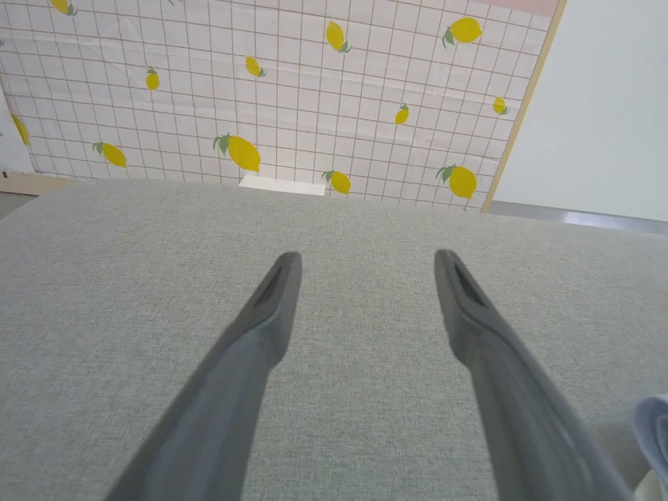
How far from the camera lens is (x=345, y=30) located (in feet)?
2.30

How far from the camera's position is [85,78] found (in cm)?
77.8

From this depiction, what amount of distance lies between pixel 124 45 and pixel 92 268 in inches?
27.97

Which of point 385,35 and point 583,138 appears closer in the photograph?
point 385,35

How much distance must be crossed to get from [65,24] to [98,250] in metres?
0.75

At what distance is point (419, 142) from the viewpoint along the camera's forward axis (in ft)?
2.74

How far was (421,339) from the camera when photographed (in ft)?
0.75

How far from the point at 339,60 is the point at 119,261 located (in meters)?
0.66

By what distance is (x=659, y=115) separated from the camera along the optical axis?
92.3 centimetres

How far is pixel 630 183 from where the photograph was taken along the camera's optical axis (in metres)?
1.06

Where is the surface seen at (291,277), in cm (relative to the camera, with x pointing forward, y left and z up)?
(9.5, 1.1, -0.7)

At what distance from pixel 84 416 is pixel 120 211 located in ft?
0.72

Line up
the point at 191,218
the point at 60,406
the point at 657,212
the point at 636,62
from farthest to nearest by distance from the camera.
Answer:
the point at 657,212 → the point at 636,62 → the point at 191,218 → the point at 60,406

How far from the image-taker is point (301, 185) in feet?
2.94

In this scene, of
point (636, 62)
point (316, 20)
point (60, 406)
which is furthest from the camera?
point (636, 62)

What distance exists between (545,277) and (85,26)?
3.208ft

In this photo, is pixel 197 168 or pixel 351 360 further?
pixel 197 168

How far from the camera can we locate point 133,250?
0.946 feet

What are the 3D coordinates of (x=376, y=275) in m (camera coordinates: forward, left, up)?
(0.281, -0.036, -0.020)

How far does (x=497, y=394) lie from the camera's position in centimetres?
6.1

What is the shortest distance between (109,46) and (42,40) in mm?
150

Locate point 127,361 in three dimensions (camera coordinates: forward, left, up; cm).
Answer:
(20.4, 12.0, -6.5)

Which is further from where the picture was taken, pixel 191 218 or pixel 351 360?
pixel 191 218
